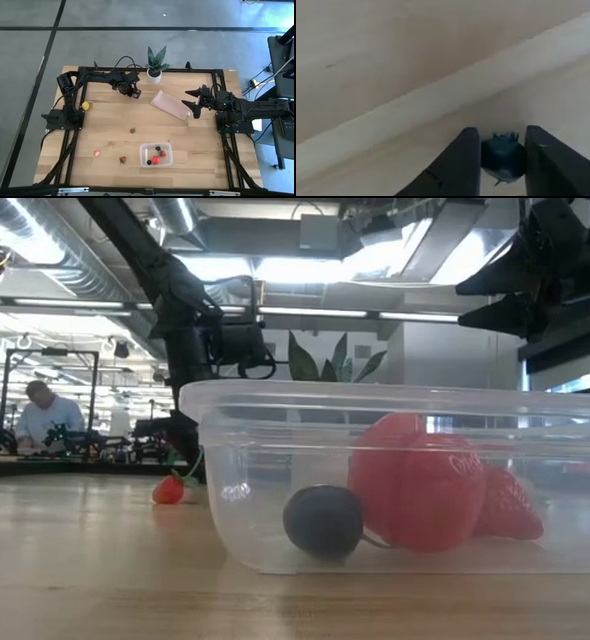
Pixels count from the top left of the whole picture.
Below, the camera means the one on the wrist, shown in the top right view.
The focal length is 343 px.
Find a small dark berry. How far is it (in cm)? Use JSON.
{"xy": [502, 157], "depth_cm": 9.5}
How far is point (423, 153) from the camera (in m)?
0.11
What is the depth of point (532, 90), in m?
0.11
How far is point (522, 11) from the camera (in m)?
0.11
